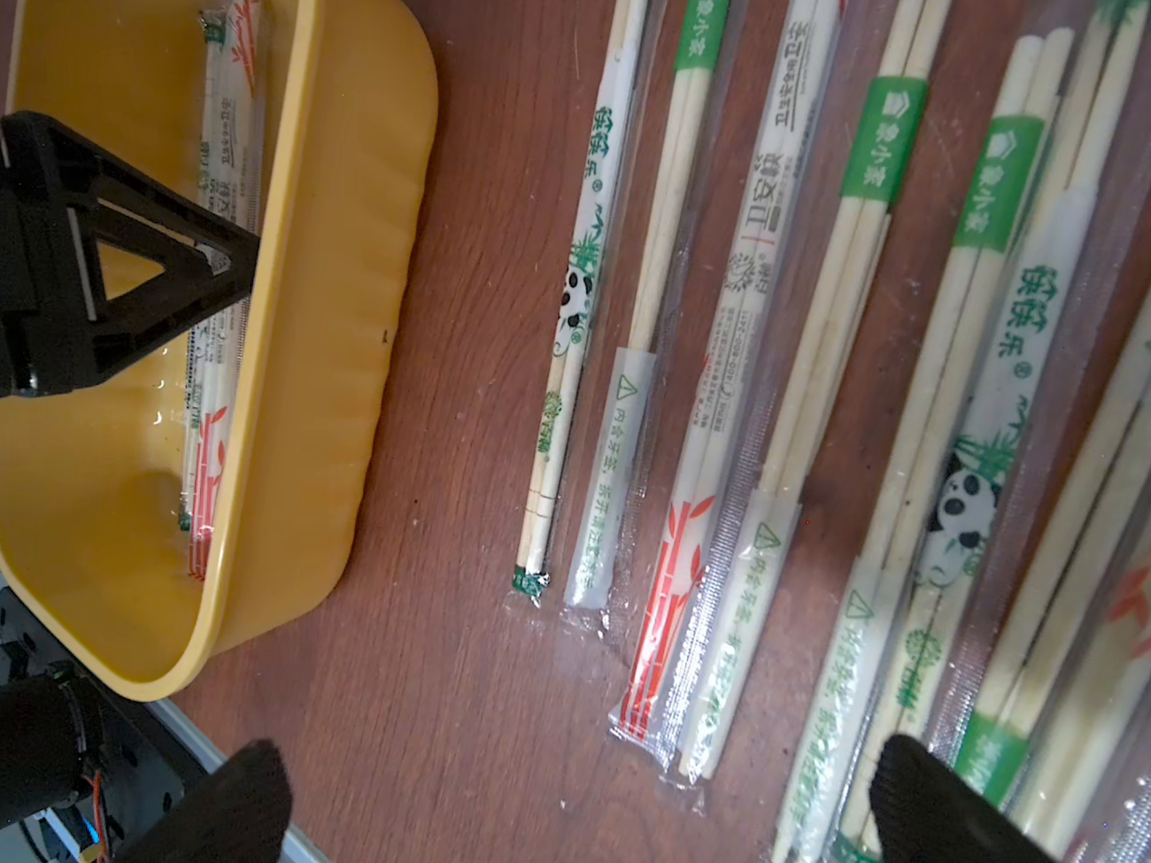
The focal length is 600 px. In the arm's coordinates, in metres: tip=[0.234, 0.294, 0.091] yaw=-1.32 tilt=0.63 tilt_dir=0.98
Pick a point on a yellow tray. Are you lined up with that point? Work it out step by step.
Yellow tray: pixel (77, 458)
Where the gripper would land if lowered straight down: (714, 636)
Offset right in the image ≈ -0.278 m
Offset up in the image ≈ 0.039 m
Image right, in the arm's axes = (cos(yaw), sin(yaw)) = (cos(-1.32), sin(-1.32)) = (0.248, -0.969)
Image up, in the arm's axes = (-sin(yaw), cos(yaw)) = (0.969, 0.248)
Move = offset right × image right + offset up × image up = -0.278 × (0.248, -0.969) + 0.039 × (0.969, 0.248) = (-0.031, 0.279) m
Goal = tip + move = (0.234, 0.294) + (-0.031, 0.279) = (0.203, 0.573) m
Distance to move = √((-0.031)² + 0.279²) = 0.281 m
Lined up (within 0.02 m)? 0.281 ≥ 0.02, so no
